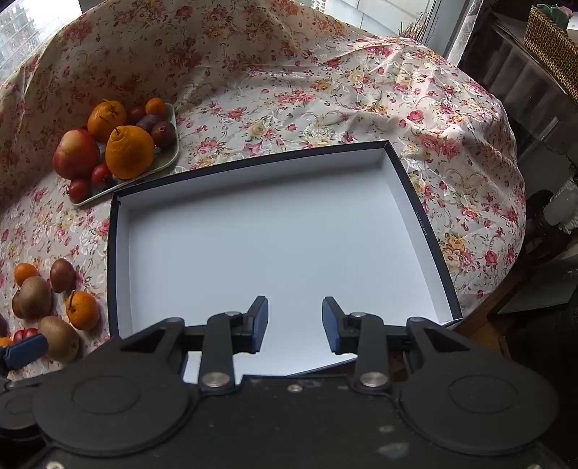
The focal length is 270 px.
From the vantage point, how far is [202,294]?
24.6 centimetres

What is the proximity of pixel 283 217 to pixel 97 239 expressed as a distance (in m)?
0.232

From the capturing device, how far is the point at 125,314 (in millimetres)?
221

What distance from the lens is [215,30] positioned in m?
0.307

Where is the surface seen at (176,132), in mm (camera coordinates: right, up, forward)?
(-161, 139, 315)

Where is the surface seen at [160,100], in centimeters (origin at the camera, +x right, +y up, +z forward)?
(-20.1, 20.2, 32.5)

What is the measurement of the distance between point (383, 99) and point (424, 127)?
0.305ft

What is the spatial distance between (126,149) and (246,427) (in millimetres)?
317

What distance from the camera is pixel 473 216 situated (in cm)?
30.2

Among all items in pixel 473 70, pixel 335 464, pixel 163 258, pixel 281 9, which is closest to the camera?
pixel 335 464

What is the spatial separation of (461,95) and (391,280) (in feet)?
1.119

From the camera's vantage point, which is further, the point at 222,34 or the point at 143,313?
the point at 222,34

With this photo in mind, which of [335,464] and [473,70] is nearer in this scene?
[335,464]

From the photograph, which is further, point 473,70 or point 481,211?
point 473,70

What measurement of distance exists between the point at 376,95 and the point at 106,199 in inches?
17.04

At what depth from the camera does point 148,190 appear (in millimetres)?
258

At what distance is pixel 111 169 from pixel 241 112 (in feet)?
0.654

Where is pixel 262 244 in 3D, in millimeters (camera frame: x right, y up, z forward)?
(-34, -8, 270)

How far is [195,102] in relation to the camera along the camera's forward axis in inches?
14.24

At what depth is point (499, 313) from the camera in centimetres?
59.3

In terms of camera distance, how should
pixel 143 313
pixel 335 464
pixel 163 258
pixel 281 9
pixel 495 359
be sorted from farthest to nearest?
pixel 281 9 → pixel 163 258 → pixel 143 313 → pixel 495 359 → pixel 335 464

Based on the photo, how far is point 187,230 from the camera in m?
0.272

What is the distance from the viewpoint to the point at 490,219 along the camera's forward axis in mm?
303
